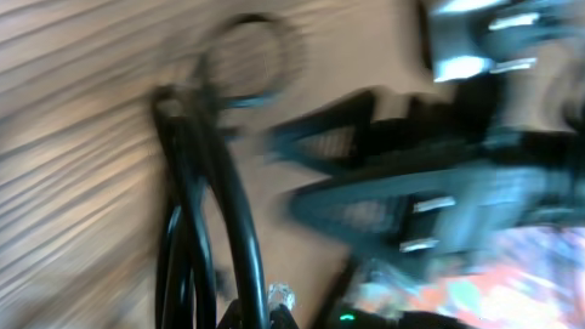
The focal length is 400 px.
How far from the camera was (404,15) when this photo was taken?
0.64 metres

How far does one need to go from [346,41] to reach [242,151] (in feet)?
0.71

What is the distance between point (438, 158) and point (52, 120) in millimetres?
160

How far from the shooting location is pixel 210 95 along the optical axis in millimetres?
235

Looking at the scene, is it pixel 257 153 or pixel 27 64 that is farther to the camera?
pixel 257 153

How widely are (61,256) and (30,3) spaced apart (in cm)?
10.0

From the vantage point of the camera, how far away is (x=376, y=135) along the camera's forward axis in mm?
247

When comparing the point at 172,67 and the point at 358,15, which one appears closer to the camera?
the point at 172,67

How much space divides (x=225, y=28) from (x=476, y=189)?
0.16 meters

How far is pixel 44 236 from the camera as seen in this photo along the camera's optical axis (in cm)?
15.1

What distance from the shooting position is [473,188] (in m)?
0.18

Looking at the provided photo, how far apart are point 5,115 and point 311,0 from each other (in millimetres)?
265

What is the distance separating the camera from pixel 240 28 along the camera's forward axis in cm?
25.2

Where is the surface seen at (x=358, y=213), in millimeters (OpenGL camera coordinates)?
(30, -23, -187)

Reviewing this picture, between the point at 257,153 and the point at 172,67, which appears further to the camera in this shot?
the point at 257,153

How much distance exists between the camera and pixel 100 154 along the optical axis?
0.17 metres

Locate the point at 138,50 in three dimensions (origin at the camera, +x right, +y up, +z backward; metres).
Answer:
(-0.072, 0.053, -0.182)

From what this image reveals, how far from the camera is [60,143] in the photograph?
152mm

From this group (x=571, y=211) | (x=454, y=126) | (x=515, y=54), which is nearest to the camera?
(x=515, y=54)

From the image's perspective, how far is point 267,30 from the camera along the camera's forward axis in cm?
28.1

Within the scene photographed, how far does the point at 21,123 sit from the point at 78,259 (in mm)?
65

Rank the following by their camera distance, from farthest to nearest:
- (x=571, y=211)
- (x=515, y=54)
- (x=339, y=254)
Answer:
1. (x=339, y=254)
2. (x=571, y=211)
3. (x=515, y=54)

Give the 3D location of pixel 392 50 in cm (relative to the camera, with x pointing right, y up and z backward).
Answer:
(15.0, 17.2, -61.5)
